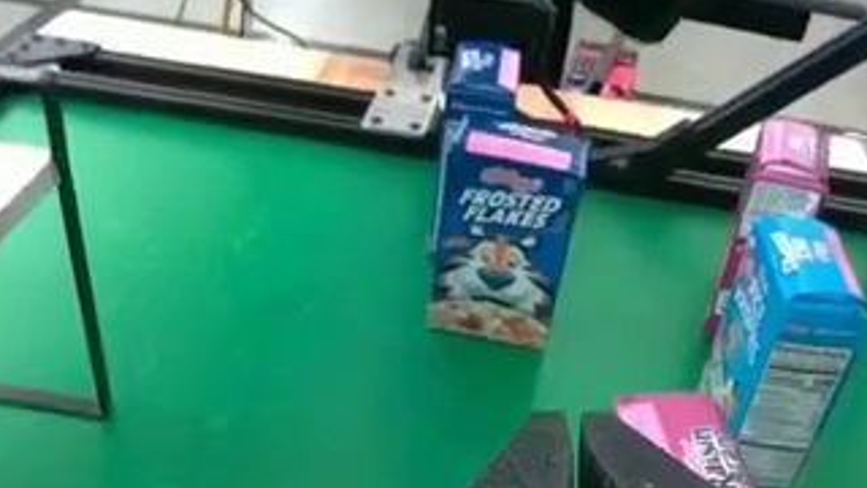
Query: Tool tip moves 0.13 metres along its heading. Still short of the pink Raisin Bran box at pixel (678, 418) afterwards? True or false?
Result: True
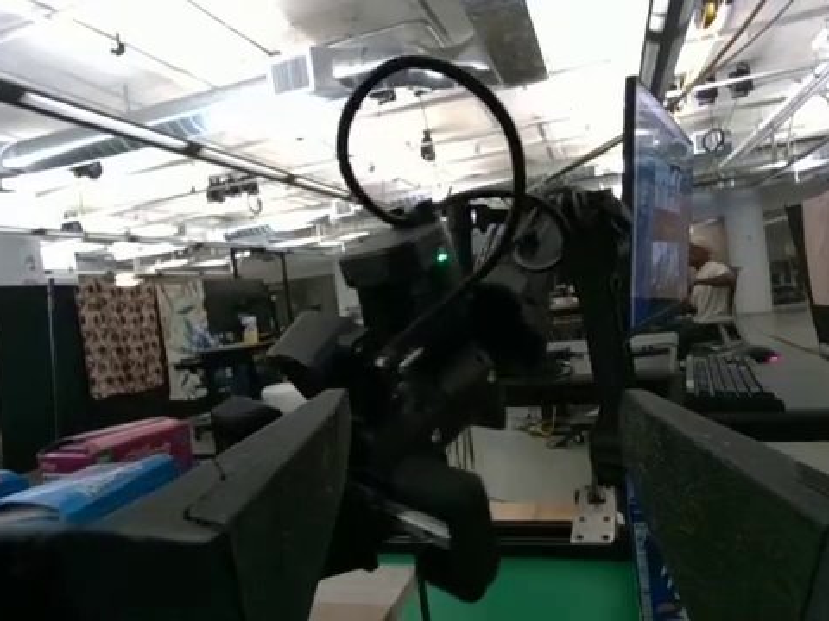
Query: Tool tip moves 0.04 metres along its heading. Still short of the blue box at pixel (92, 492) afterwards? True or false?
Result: True
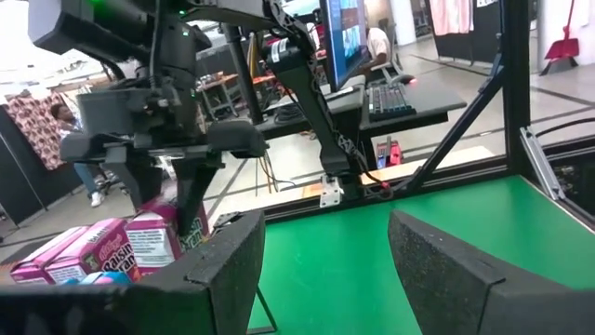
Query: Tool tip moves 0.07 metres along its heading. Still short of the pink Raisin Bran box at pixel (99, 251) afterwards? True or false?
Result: True
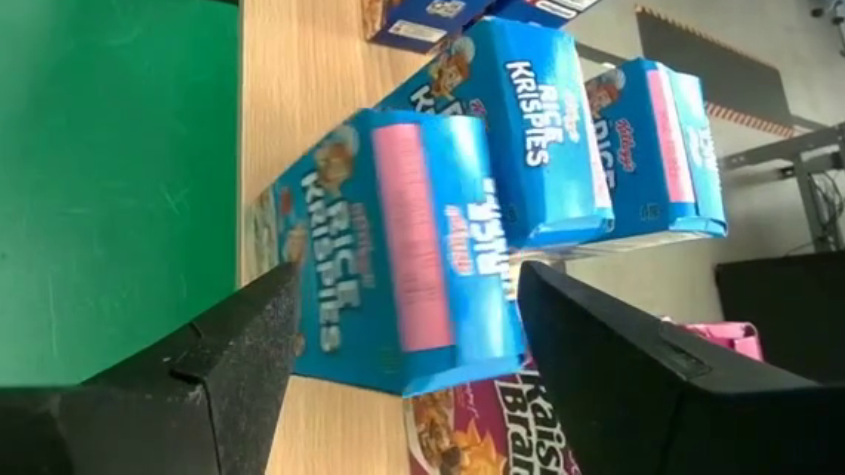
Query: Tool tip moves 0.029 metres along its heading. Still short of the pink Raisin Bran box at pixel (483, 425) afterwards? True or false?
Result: True
